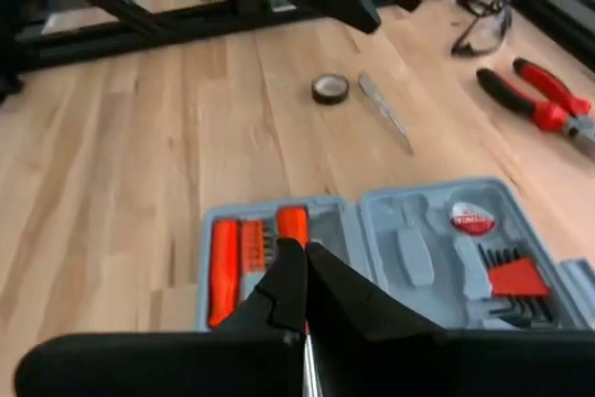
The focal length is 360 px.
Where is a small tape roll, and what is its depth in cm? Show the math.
Pixel: (331, 89)
Edges: (312, 89), (348, 89)
Apparent size = 348 − 312 = 36 px
True size ≈ 4.2 cm
Depth = focal length × true size / apparent size = 360 × 4.2 / 36 = 42.0 cm
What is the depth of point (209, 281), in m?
0.278
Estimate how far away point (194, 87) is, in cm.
46.0
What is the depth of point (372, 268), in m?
0.259
